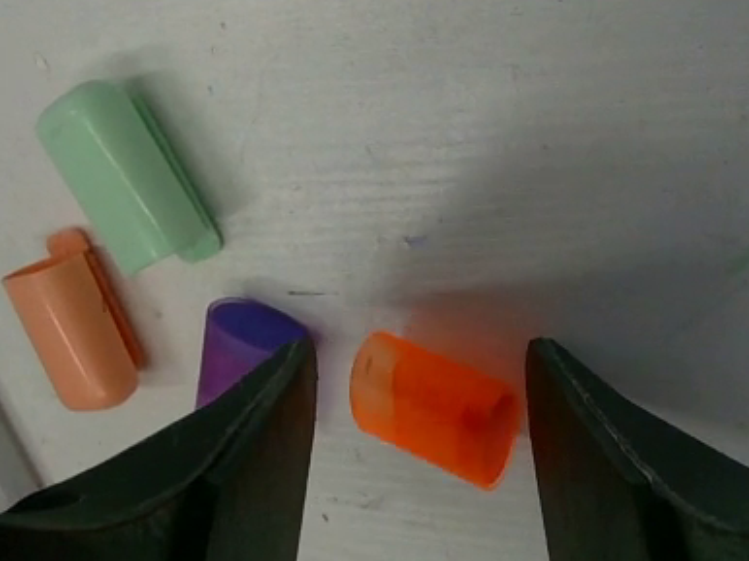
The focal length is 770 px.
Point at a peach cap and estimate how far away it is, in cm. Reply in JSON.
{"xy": [72, 330], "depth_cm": 18.5}
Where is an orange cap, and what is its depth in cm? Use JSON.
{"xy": [437, 408], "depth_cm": 14.6}
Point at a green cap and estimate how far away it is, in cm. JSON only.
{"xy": [125, 177], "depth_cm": 15.7}
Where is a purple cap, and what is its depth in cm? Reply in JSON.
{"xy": [241, 340], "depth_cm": 16.5}
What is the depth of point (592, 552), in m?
0.093
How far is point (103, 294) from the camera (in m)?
0.195
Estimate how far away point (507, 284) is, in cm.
14.9
